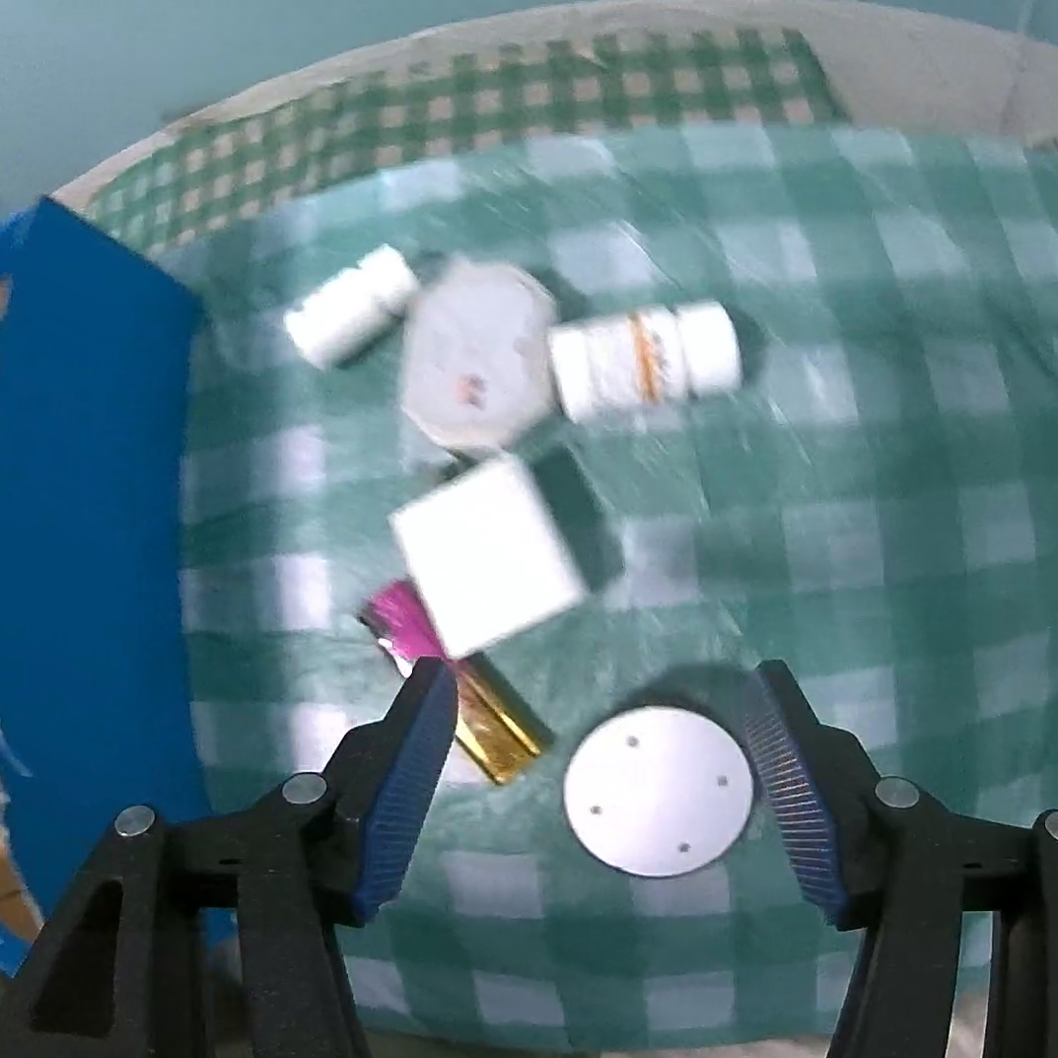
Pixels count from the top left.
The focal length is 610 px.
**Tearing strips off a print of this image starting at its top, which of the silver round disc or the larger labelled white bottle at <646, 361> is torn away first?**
the larger labelled white bottle

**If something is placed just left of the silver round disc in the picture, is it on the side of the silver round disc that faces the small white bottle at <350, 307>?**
yes

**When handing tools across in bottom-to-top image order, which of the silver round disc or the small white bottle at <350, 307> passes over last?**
the small white bottle

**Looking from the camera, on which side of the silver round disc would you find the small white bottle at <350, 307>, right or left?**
left

